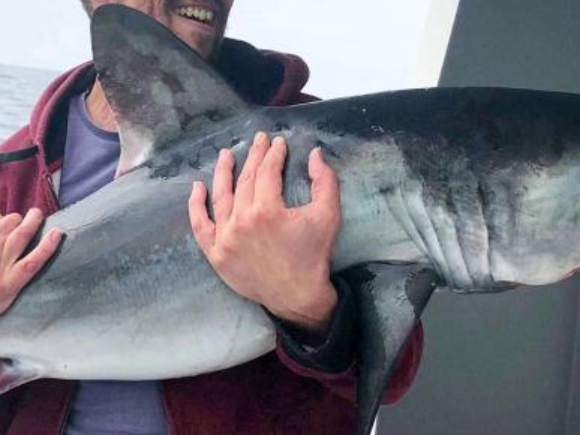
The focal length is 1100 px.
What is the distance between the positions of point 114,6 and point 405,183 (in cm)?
45

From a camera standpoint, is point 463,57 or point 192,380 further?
point 463,57

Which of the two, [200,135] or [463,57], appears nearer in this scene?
[200,135]

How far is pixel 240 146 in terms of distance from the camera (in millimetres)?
1434

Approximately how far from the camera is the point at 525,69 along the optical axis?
323cm

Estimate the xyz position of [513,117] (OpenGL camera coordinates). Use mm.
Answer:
(267, 121, -1357)

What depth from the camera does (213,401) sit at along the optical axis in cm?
149

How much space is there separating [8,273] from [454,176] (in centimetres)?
58

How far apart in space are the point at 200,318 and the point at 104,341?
13 cm

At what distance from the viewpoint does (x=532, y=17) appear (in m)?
3.23

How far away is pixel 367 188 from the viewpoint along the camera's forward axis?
1.36m

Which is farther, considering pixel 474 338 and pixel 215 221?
pixel 474 338

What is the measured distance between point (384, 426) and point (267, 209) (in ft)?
6.39

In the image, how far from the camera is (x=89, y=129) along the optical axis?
1696mm

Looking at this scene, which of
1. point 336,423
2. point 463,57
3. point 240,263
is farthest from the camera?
point 463,57

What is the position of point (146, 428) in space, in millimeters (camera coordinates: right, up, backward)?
(-196, -285, -1497)

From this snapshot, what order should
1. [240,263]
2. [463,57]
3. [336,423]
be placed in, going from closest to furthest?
[240,263]
[336,423]
[463,57]

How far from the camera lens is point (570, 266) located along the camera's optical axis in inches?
53.4

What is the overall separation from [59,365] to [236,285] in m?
0.27

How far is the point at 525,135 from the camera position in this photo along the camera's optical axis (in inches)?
53.0

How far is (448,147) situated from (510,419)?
2.16 metres

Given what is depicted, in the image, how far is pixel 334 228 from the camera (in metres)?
1.33

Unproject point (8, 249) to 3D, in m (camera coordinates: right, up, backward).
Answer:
(-0.37, -0.04, -1.43)
